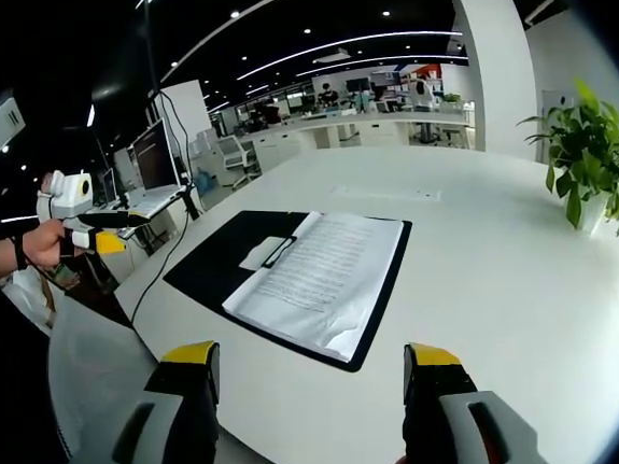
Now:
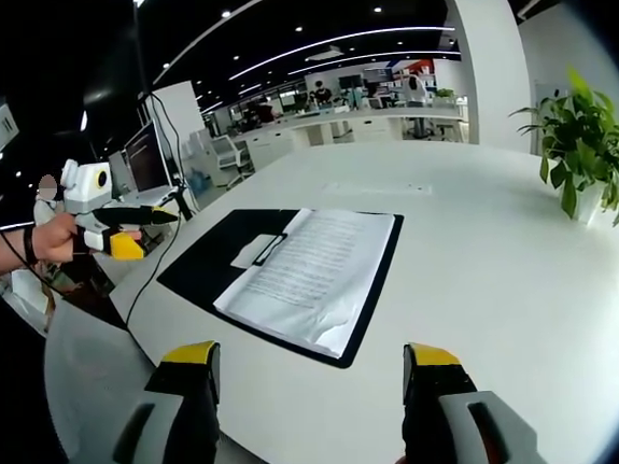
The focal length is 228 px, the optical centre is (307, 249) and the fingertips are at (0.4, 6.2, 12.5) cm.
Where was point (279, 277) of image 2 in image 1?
[288, 280]
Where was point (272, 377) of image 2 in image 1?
[279, 379]
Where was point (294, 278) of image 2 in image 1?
[304, 281]
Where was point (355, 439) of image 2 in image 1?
[362, 441]
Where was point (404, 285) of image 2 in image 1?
[412, 290]
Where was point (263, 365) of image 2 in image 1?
[270, 367]
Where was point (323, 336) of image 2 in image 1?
[333, 340]
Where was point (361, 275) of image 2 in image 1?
[370, 280]
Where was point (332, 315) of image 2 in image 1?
[342, 320]
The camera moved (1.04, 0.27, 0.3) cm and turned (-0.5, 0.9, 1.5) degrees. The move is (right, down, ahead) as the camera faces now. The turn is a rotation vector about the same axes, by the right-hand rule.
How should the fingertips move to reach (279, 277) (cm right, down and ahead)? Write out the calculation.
Match in image 1: (288, 280)
Lens distortion: small
With the camera's turn undone = (288, 280) rotated by (0.5, -0.9, -1.5) degrees = (285, 279)
Disparity in x = 285 − 279 = 6 px, too small to triangulate
Depth by eye ≈ 34.8 cm
Right of the camera = (x − centre x) × depth ÷ focal length = (279 − 307) × 34.8 ÷ 228 = -4.3 cm
Down from the camera = (y − centre y) × depth ÷ focal length = (277 − 249) × 34.8 ÷ 228 = 4.3 cm
From the fingertips = (right, down, depth) − fingertips = (-4.3, 4.3, 34.8) − (0.4, 6.2, 12.5) = (-4.7, -1.9, 22.3) cm
If I closed now, would that point be between the fingertips? no
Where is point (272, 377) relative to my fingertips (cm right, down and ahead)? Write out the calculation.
Match in image 1: (279, 379)
Lens distortion: too large to triangulate
Depth by eye ≈ 22.8 cm
Right of the camera ≈ -3.9 cm
Down from the camera ≈ 14.6 cm
From the fingertips = (right, down, depth) − fingertips = (-3.9, 14.6, 22.8) − (0.4, 6.2, 12.5) = (-4.3, 8.4, 10.3) cm
If I closed now, would that point be between the fingertips? no
